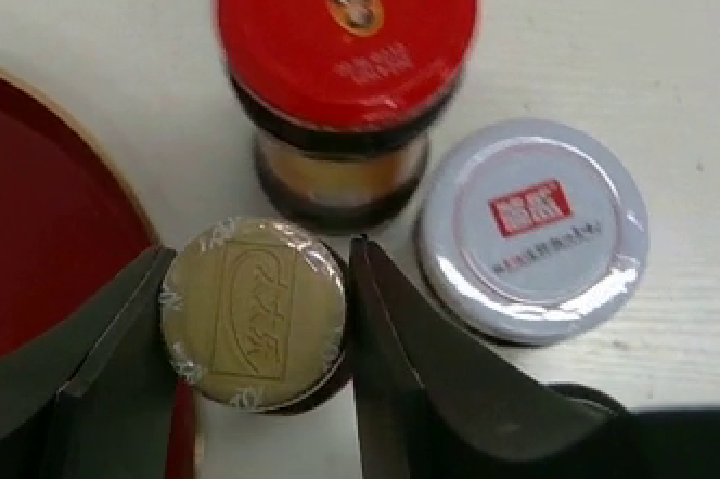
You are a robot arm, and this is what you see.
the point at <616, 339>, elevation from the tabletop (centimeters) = 0.0
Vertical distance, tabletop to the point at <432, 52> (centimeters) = 13.4
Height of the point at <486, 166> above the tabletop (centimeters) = 9.4
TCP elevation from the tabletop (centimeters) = 17.5
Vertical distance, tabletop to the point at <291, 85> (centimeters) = 13.4
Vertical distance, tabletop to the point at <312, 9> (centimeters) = 13.4
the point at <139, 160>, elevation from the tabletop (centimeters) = 0.0
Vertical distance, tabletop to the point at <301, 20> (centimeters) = 13.4
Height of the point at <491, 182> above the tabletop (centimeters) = 9.4
